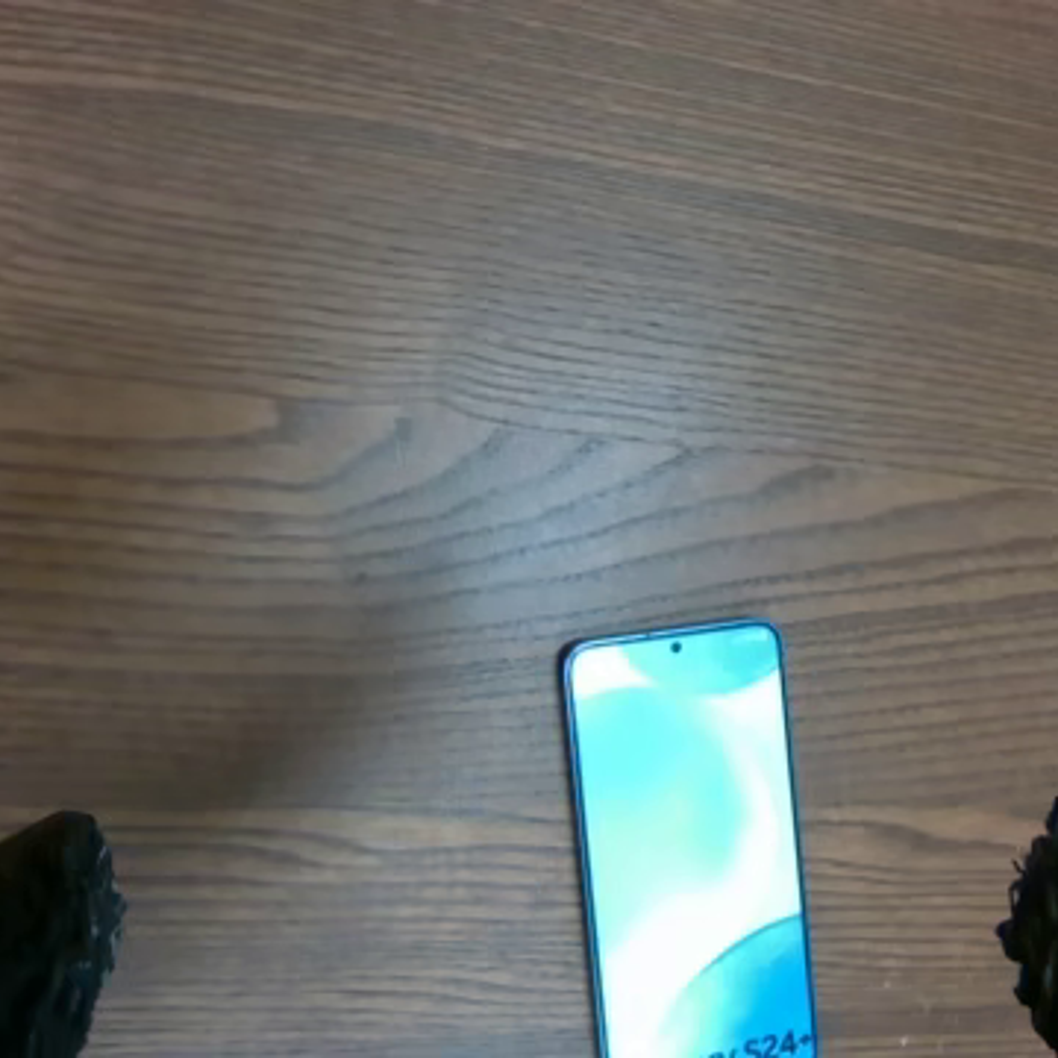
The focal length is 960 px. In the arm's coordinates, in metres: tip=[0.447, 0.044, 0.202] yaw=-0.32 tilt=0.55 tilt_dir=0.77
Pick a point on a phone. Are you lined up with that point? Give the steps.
Phone: at (677, 695)
Going straight down, the gripper lands at: (396, 656)
Gap right in the picture ≈ 0.089 m
Gap up in the picture ≈ -0.013 m
Picture right, in the arm's axes = (cos(yaw), sin(yaw)) = (cos(-0.32), sin(-0.32)) = (0.949, -0.315)
Picture up, in the arm's axes = (-sin(yaw), cos(yaw)) = (0.315, 0.949)
Move = gap right × picture right + gap up × picture up = 0.089 × (0.949, -0.315) + (-0.013) × (0.315, 0.949) = (0.080, -0.040) m
New position = tip + move = (0.447, 0.044) + (0.080, -0.040) = (0.527, 0.004) m
Length of the move = √(0.080² + (-0.040)²) = 0.089 m
Lined up (within 0.02 m)? 0.089 ≥ 0.02, so no
